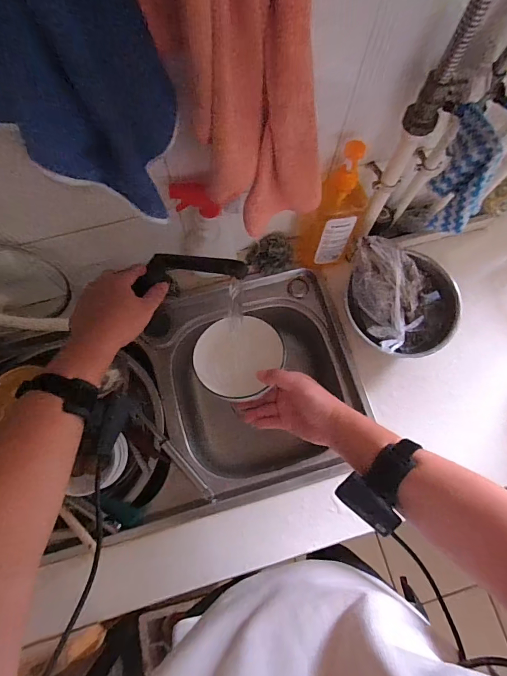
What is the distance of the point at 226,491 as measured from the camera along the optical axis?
650 millimetres

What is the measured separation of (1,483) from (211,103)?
37.7 centimetres

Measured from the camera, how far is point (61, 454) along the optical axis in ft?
1.13

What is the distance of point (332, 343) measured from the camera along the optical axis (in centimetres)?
72.4

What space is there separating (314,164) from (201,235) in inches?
8.40

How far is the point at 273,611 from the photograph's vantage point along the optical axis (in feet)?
1.07

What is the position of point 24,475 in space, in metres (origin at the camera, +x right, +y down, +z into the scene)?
(-0.192, 0.115, 0.315)

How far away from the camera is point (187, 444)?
0.68 metres

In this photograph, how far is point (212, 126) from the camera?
372 millimetres

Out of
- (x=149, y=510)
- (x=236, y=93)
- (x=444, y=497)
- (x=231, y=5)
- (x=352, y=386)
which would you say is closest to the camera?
(x=231, y=5)

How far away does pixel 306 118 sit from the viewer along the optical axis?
0.40m

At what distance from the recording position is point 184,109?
37.4 centimetres

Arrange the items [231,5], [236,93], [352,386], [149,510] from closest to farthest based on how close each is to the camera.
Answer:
[231,5], [236,93], [149,510], [352,386]

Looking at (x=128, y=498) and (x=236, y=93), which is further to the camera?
(x=128, y=498)

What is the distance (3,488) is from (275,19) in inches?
17.37

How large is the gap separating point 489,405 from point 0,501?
76.8 cm

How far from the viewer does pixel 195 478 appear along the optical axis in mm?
651

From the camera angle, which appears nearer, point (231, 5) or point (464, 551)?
point (231, 5)

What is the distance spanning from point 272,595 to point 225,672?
0.307ft

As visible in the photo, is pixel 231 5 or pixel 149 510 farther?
pixel 149 510

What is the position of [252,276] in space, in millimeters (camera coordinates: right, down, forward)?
(-2, -122, 740)

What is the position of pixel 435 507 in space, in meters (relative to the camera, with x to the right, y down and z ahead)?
(0.190, 0.177, 0.392)

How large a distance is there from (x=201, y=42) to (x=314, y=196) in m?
0.25
